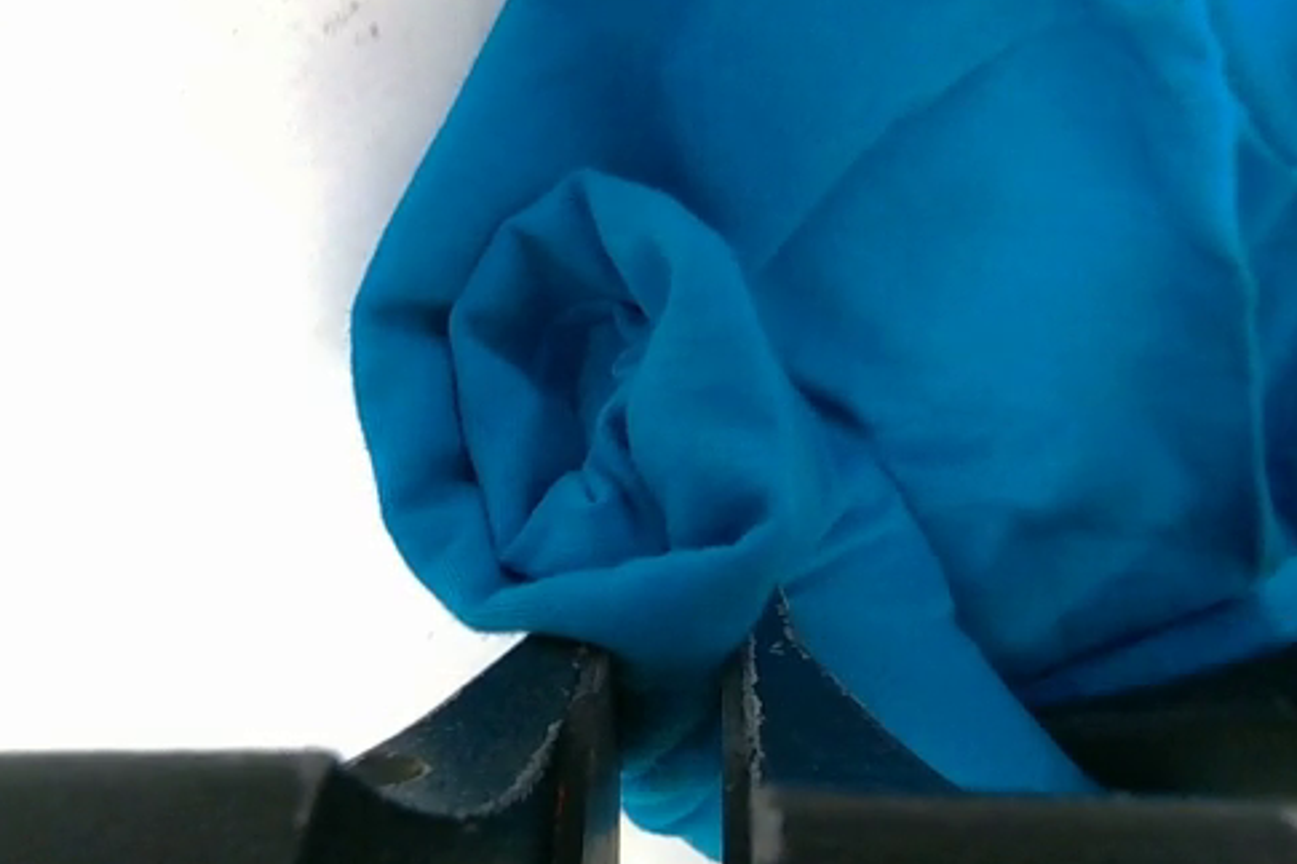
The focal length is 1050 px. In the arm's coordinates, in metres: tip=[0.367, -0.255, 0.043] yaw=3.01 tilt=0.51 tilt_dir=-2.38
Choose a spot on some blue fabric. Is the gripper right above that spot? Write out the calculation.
Blue fabric: pixel (875, 247)
Going straight down, the gripper lands at: (644, 495)
Offset right in the picture ~ 0.035 m
Offset up in the picture ~ 0.040 m
Picture right, in the arm's axes = (cos(yaw), sin(yaw)) = (cos(3.01), sin(3.01)) = (-0.991, 0.131)
Picture up, in the arm's axes = (-sin(yaw), cos(yaw)) = (-0.131, -0.991)
Move = offset right * picture right + offset up * picture up = 0.035 * (-0.991, 0.131) + 0.040 * (-0.131, -0.991) = (-0.040, -0.035) m
Goal = tip + move = (0.367, -0.255) + (-0.040, -0.035) = (0.327, -0.290) m
Length of the move = sqrt((-0.040)**2 + (-0.035)**2) = 0.053 m
Lined up (within 0.02 m)? 0.053 >= 0.02, so no
